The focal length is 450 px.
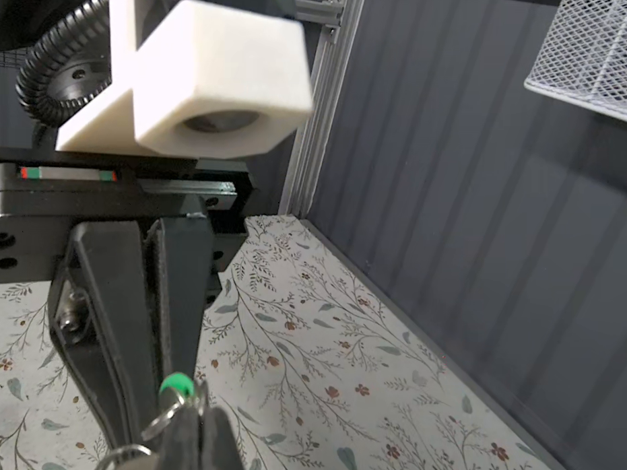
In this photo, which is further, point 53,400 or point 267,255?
point 267,255

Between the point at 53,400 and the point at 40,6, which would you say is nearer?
the point at 40,6

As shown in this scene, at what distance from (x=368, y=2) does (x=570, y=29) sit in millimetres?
426

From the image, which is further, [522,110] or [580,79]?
[522,110]

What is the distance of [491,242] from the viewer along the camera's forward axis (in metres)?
0.674

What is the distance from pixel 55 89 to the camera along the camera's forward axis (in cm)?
14.8

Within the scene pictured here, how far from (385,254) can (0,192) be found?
739 mm

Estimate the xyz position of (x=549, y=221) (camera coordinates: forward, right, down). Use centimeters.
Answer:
(61.2, 26.2, -2.0)

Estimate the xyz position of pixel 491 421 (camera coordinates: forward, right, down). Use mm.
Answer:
(627, 195, 198)

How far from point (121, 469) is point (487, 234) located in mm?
617

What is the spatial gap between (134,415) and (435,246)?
658mm

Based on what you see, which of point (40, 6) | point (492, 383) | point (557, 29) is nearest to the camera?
point (40, 6)

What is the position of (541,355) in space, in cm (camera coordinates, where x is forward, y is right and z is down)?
(64.1, 25.6, 12.7)

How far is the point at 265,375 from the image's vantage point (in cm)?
56.4

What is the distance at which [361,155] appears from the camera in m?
0.848

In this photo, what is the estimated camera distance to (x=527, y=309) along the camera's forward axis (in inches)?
25.46

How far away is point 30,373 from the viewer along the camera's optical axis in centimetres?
44.9

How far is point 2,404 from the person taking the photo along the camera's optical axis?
41.2cm

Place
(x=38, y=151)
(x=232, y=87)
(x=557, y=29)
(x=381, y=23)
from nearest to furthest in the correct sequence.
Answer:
(x=232, y=87) → (x=38, y=151) → (x=557, y=29) → (x=381, y=23)

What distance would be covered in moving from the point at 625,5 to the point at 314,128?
0.545 metres

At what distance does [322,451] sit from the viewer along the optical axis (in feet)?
1.661

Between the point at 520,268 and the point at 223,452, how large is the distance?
623 millimetres

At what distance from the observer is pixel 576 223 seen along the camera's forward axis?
1.937ft
